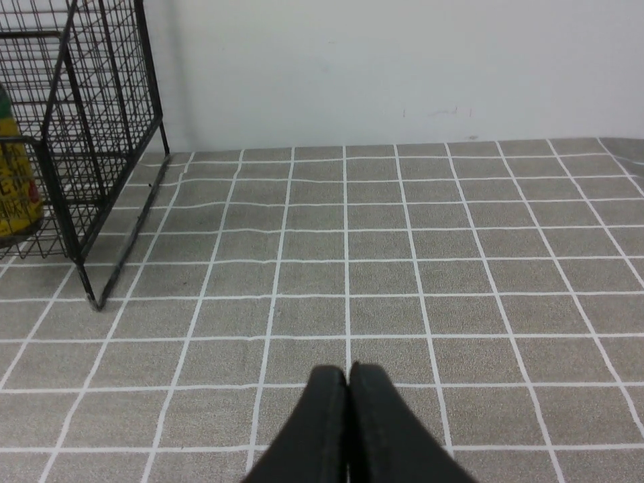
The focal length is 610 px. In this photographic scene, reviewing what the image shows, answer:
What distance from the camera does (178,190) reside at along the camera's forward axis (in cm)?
53.0

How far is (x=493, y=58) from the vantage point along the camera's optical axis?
0.542 meters

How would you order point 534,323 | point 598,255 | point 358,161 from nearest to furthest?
1. point 534,323
2. point 598,255
3. point 358,161

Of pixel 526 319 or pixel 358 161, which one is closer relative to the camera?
pixel 526 319

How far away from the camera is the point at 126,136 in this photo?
0.504m

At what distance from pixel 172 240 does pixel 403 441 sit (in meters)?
0.400

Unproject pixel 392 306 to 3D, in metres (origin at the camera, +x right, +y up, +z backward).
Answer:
(0.045, -0.042, -0.388)

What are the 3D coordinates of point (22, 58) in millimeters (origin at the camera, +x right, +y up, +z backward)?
(-262, 160, -541)

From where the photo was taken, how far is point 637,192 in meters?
0.498

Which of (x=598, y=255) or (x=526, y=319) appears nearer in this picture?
(x=526, y=319)

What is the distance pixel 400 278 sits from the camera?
1.355 ft

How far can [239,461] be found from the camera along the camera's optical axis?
294 millimetres

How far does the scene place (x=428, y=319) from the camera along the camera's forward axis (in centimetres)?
37.7

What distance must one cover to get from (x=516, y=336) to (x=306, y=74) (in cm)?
31.0

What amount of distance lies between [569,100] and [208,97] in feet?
1.094

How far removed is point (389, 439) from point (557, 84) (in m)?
0.539

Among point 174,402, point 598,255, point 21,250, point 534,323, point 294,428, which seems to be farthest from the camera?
point 21,250

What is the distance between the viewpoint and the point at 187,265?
0.435m

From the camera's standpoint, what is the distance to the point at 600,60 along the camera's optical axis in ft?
1.775

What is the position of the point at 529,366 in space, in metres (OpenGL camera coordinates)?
(0.116, -0.070, -0.340)

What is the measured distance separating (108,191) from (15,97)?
7.51 inches

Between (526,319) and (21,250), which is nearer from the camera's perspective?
(526,319)

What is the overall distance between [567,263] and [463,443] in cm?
18.0
